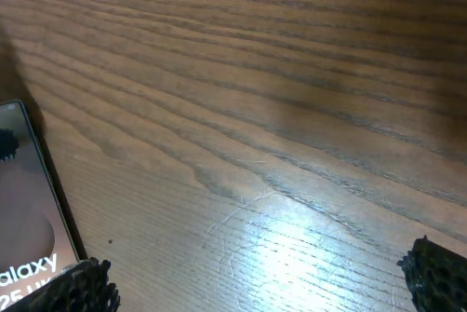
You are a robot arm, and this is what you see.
1. The phone near (18,243): how far in front of the fingers, along the direction the hand points? Tell me briefly.
11.4 cm in the pointing direction.
2. is the phone near (18,243) more right than the gripper fingers
Yes or no?
no
